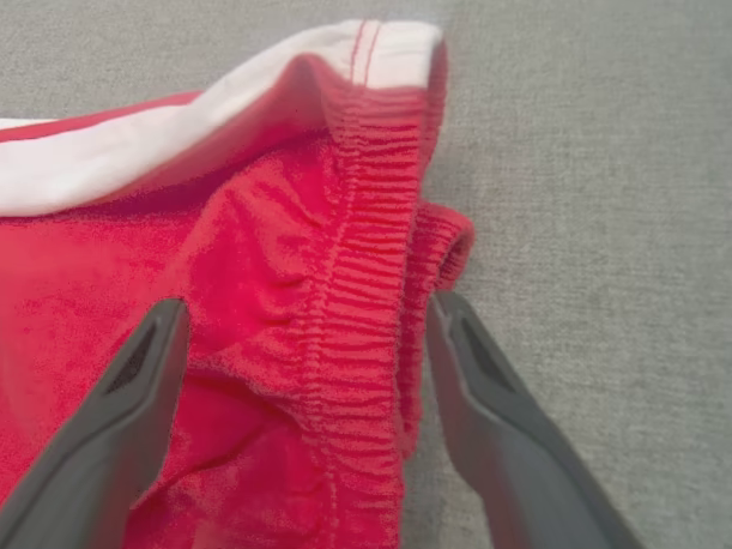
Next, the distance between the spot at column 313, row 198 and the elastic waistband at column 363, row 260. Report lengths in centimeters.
2.0 centimetres.

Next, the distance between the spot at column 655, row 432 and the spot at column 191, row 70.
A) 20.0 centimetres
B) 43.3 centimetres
A

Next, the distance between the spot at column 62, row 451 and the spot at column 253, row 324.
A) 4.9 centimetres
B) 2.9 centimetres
A

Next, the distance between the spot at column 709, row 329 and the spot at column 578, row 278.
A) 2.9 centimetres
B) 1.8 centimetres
A

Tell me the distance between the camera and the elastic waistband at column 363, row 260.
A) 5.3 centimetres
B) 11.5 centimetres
B

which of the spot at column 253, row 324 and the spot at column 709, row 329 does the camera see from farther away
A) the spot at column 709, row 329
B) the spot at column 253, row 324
A

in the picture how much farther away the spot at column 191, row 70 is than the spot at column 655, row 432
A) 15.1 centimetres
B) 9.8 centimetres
B

